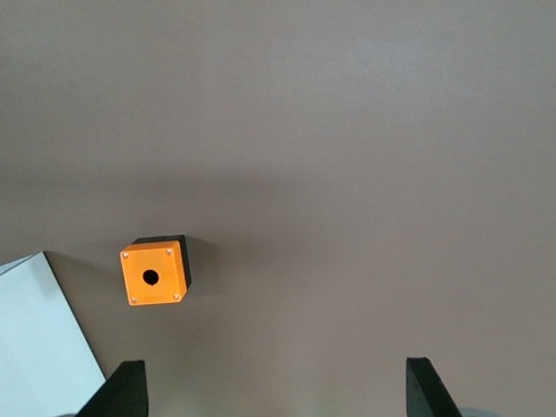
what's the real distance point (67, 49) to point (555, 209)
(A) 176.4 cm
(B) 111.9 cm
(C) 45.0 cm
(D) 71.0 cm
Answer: (D) 71.0 cm
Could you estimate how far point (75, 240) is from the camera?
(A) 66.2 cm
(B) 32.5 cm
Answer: (A) 66.2 cm
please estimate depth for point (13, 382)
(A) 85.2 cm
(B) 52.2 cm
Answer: (B) 52.2 cm
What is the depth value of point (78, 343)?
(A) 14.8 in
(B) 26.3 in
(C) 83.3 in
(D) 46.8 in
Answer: (B) 26.3 in
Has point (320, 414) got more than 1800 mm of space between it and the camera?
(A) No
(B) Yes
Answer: (A) No
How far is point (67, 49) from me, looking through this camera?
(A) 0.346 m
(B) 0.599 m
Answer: (B) 0.599 m
